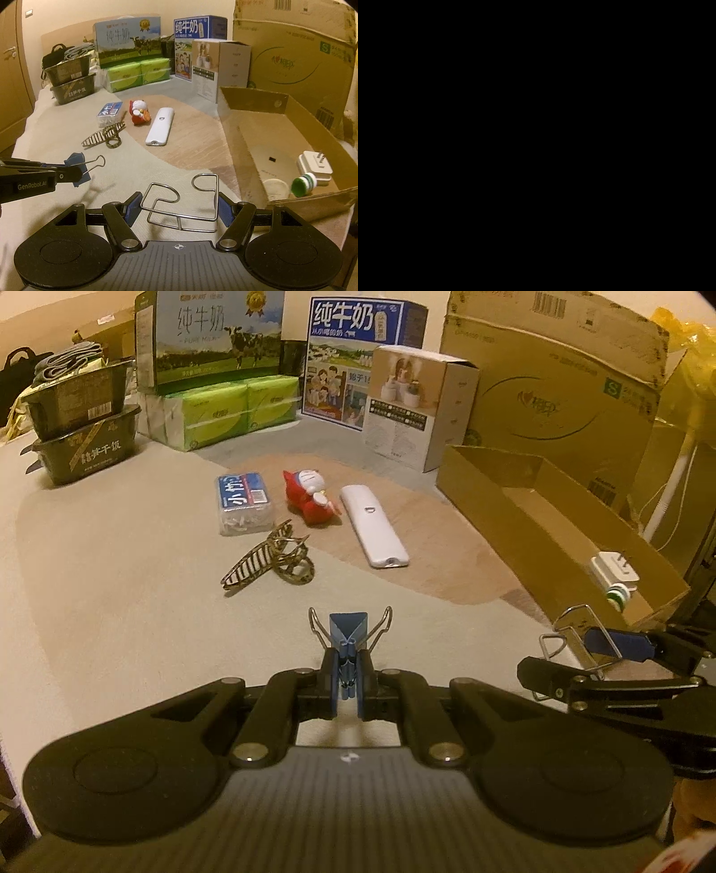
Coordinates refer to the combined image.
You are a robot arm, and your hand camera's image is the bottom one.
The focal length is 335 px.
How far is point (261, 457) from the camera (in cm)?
46.8
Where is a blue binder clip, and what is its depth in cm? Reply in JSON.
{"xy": [348, 634], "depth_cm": 15.1}
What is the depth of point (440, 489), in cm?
44.6
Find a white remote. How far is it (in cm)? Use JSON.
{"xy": [373, 528], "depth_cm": 33.4}
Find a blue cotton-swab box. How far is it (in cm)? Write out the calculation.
Position in the image: (243, 500)
Endpoints: (217, 507), (271, 502)
Apparent size = √((271 - 217)² + (507 - 502)²) = 54 px
True size ≈ 5.3 cm
Depth = focal length × true size / apparent size = 335 × 5.3 / 54 = 32.9 cm
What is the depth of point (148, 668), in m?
0.195
